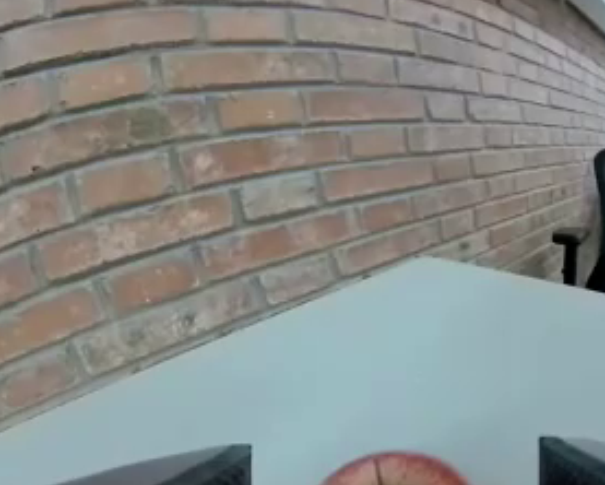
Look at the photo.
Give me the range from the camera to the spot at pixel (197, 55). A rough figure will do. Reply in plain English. Measured from the camera, the spot at pixel (197, 55) is 40 cm away.
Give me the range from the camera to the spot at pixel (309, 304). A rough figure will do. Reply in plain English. Measured from the camera, the spot at pixel (309, 304) is 47 cm away.
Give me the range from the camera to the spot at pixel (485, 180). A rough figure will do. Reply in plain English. Measured from the camera, the spot at pixel (485, 180) is 64 cm away.
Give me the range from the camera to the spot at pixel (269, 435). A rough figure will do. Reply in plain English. Measured from the camera, the spot at pixel (269, 435) is 24 cm away.
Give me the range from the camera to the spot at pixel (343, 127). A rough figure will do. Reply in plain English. Measured from the camera, the spot at pixel (343, 127) is 49 cm away.
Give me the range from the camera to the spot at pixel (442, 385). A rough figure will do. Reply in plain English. Measured from the camera, the spot at pixel (442, 385) is 24 cm away.
